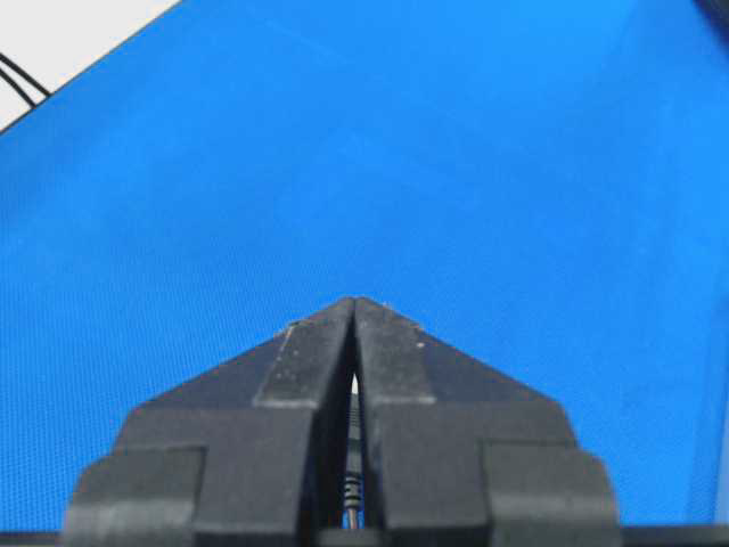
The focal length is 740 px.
Input: Ranking the spot at x=23, y=138 and the spot at x=613, y=38 by distance from the camera, which comes out farther?
Output: the spot at x=613, y=38
Input: Give the 3D distance separating the spot at x=193, y=391 and the spot at x=613, y=38. Give it in centimeters.
Output: about 41.6 centimeters
Input: Which has the lower depth value, the spot at x=248, y=290 or the spot at x=193, y=391?
Output: the spot at x=193, y=391
Input: Is the spot at x=222, y=312 nearer to the camera than the spot at x=424, y=144, or the other way round?
Output: the spot at x=222, y=312
Input: Along the viewing direction, how far away is the spot at x=460, y=462? Give it in centimeters.
Output: about 8.0 centimeters
Input: Let me check the distance from the spot at x=23, y=138 to the spot at x=424, y=144. Give it in centimeters.
Output: about 17.0 centimeters
